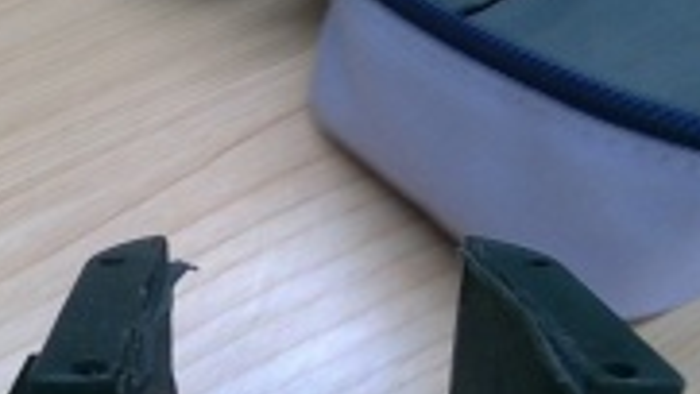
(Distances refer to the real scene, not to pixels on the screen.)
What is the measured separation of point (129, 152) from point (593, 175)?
99mm

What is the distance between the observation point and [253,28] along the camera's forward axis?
0.213m

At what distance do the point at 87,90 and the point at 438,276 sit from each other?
0.306ft

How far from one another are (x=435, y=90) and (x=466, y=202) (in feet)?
0.070

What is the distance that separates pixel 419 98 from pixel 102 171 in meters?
0.072

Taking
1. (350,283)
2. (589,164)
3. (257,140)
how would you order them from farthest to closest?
(257,140), (350,283), (589,164)

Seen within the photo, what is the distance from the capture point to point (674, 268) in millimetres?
140

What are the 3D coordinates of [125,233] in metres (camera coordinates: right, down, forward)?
(-0.046, 0.008, 0.169)

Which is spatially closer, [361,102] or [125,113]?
[361,102]

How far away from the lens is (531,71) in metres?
0.131

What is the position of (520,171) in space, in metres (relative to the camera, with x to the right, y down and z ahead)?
(0.027, -0.004, 0.142)

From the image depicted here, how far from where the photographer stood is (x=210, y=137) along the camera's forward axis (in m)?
0.188

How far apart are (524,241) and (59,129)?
0.106 meters

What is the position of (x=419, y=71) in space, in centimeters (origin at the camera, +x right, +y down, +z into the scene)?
(1.1, -2.1, 14.8)

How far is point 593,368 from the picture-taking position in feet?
0.245

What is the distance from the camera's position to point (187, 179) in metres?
0.180

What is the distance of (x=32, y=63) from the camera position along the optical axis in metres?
0.200

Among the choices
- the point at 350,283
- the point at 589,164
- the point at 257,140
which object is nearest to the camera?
the point at 589,164

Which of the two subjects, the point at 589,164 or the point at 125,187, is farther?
the point at 125,187

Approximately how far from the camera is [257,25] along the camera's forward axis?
0.214 metres

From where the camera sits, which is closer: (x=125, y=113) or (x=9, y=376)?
(x=9, y=376)

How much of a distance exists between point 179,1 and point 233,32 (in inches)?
0.74

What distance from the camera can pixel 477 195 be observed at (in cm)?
15.1
